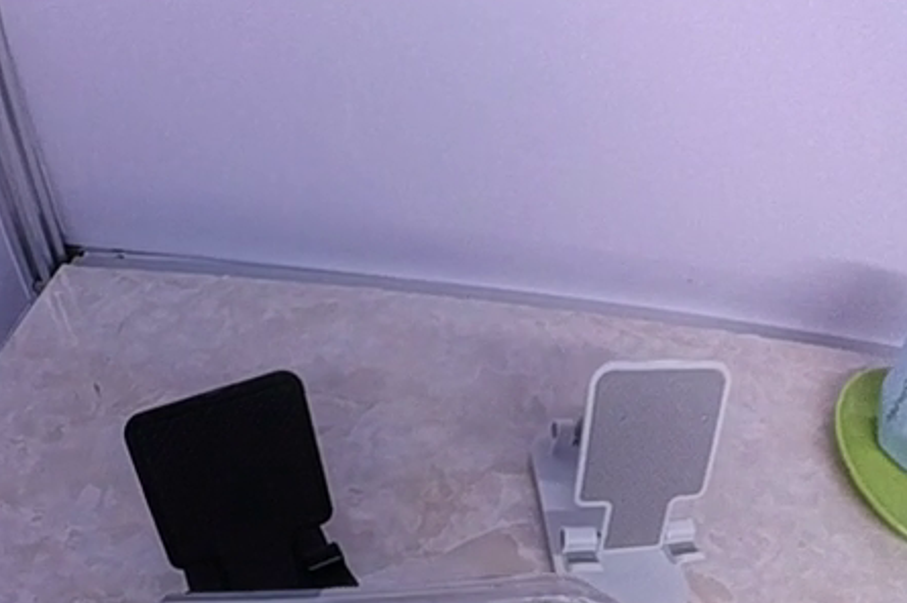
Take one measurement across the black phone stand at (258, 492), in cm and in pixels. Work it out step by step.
True size ~ 6.9 cm
Opposite edges: (154, 520), (325, 475)
Size in pixels = sqrt((325 - 154)**2 + (520 - 475)**2) = 177 px
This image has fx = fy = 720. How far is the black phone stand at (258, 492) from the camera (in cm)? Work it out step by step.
Depth = focal length * true size / size in pixels = 720 * 6.9 / 177 = 28.1 cm
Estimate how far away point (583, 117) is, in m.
0.399
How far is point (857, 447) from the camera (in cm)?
36.9
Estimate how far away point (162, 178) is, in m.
0.492
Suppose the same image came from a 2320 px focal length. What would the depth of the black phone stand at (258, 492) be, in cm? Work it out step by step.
Depth = focal length * true size / size in pixels = 2320 * 6.9 / 177 = 90.4 cm
